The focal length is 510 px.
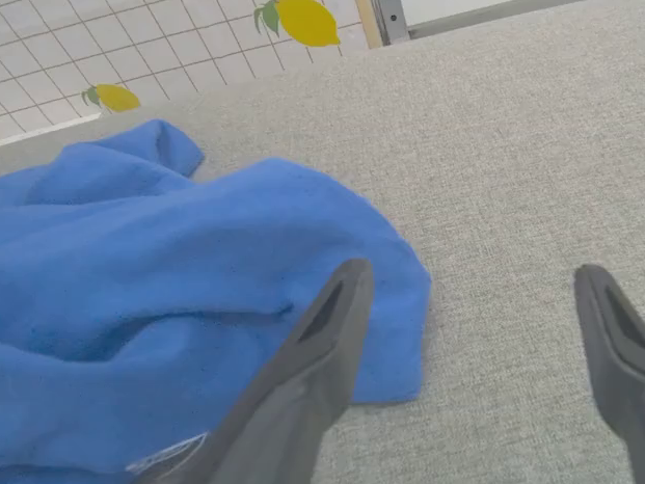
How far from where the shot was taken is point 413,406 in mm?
161

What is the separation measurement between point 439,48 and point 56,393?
0.273m

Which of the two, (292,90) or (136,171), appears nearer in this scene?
(136,171)

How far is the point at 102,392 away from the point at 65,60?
2.734 feet

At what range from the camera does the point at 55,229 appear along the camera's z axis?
0.640 ft

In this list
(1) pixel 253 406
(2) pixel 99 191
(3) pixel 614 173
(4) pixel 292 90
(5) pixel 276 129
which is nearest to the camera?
(1) pixel 253 406

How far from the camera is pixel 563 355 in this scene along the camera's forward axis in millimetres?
155

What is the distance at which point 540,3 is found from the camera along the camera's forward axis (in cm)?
91.0

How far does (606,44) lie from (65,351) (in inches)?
11.74

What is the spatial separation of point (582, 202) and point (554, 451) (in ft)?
0.340

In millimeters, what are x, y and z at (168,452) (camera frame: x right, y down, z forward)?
(-43, 62, 167)

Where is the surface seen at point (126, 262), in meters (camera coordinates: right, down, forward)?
(-0.055, 0.006, 0.168)

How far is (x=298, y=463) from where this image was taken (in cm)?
7.3

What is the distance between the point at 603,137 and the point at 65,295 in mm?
217

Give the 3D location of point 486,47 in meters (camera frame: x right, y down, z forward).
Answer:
(0.102, -0.123, 0.304)

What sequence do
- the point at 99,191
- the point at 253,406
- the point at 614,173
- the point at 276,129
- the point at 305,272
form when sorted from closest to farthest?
the point at 253,406
the point at 305,272
the point at 614,173
the point at 99,191
the point at 276,129

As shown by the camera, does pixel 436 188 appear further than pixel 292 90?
No

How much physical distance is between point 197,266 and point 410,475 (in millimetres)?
87

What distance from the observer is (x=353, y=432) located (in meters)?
0.161

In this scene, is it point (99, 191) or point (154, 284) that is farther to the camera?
point (99, 191)

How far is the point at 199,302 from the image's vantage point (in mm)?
164

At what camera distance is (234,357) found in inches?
6.64

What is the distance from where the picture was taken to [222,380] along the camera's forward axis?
0.549ft
